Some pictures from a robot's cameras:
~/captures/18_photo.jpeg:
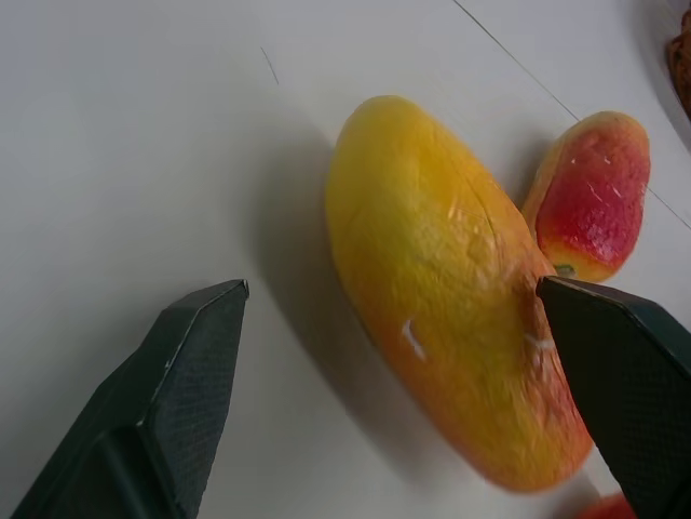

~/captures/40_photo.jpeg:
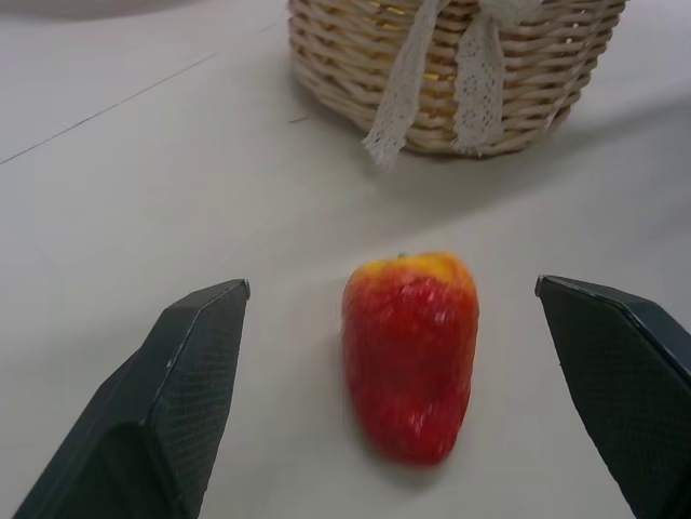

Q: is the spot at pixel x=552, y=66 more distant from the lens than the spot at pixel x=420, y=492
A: yes
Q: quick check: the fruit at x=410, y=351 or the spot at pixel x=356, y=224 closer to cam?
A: From the camera's viewpoint, the closer of the fruit at x=410, y=351 and the spot at pixel x=356, y=224 is the fruit at x=410, y=351.
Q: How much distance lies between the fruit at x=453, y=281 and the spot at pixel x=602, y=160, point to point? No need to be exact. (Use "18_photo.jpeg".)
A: The distance from the fruit at x=453, y=281 to the spot at pixel x=602, y=160 is 13 cm.
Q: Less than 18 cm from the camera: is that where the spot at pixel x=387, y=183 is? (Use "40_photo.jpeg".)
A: no
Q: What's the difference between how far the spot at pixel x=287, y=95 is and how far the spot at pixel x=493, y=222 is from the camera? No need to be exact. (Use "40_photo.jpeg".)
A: The spot at pixel x=287, y=95 is more remote from the camera than the spot at pixel x=493, y=222 by 6 cm.
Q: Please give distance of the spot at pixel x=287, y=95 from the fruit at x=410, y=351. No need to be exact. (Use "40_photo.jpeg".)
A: Measured in 3D, the distance from the spot at pixel x=287, y=95 to the fruit at x=410, y=351 is 21 cm.
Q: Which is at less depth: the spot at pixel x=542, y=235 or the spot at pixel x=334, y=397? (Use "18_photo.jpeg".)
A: Weighing the spot at pixel x=542, y=235 against the spot at pixel x=334, y=397 for camera distance, the nearer is the spot at pixel x=334, y=397.
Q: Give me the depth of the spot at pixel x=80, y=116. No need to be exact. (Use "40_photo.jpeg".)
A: The distance from the camera to the spot at pixel x=80, y=116 comes out to 25 cm.
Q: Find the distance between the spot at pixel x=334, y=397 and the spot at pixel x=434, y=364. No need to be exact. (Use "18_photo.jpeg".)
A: Measured in 3D, the distance from the spot at pixel x=334, y=397 to the spot at pixel x=434, y=364 is 3 cm.
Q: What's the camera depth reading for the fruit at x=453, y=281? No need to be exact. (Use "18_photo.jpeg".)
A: Along the camera's viewing axis, the fruit at x=453, y=281 is 9 cm out.
